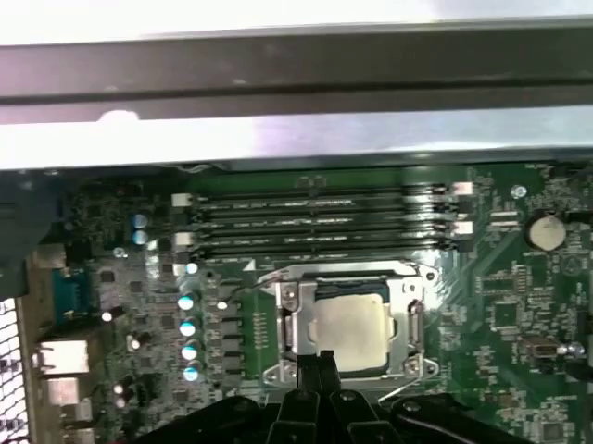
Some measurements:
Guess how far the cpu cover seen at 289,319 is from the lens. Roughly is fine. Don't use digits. two hundred five millimetres
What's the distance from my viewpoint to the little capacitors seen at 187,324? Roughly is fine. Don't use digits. two hundred three millimetres
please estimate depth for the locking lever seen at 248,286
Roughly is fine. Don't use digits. two hundred ten millimetres
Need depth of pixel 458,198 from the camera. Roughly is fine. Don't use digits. one hundred ninety-three millimetres
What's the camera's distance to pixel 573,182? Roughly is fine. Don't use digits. two hundred nine millimetres
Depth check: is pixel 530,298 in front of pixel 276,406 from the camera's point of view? nope
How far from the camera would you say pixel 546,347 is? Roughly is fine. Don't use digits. two hundred three millimetres
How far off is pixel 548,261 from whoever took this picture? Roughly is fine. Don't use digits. two hundred twelve millimetres
